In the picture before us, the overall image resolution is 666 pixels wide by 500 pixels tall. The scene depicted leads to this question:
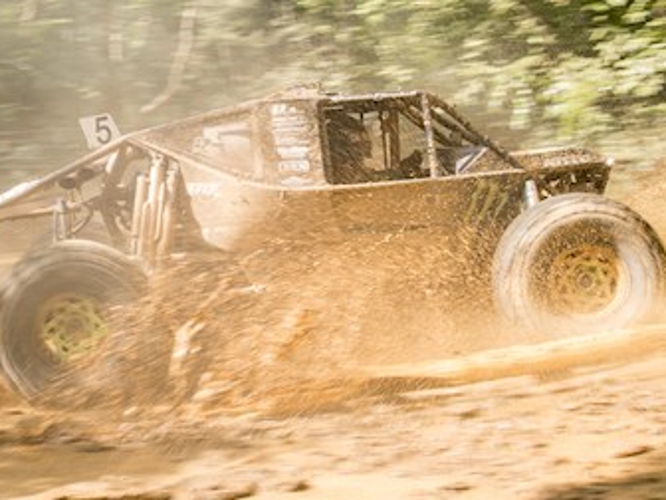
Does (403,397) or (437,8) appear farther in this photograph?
(437,8)

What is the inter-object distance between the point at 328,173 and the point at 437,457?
2.47m

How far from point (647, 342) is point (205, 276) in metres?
2.41

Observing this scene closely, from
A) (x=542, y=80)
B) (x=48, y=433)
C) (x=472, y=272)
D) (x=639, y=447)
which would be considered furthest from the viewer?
(x=542, y=80)

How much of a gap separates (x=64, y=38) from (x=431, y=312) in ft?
27.4

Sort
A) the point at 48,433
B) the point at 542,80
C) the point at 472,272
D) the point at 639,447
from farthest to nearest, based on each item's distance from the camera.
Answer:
1. the point at 542,80
2. the point at 472,272
3. the point at 48,433
4. the point at 639,447

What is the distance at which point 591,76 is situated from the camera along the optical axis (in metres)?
11.8

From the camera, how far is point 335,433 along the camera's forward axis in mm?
6094

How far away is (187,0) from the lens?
14961mm

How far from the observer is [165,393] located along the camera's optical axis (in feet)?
22.9

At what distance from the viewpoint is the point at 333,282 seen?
7.60m

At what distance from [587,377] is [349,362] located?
1.35m

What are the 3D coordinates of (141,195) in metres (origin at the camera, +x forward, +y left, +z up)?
(7.58, 1.10, 0.32)

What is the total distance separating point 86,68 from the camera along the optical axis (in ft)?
48.9

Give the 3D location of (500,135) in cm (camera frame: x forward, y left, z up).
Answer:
(1308, -161, 110)

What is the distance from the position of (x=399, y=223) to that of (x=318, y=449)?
215cm

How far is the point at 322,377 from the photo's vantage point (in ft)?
23.4

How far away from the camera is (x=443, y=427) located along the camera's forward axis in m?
6.02

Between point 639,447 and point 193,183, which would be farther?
point 193,183

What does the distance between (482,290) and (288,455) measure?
239cm

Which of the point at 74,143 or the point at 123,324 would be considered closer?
the point at 123,324

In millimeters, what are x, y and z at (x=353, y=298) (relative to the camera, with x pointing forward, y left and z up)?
(7629, -116, -278)

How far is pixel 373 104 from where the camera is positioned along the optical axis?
789cm
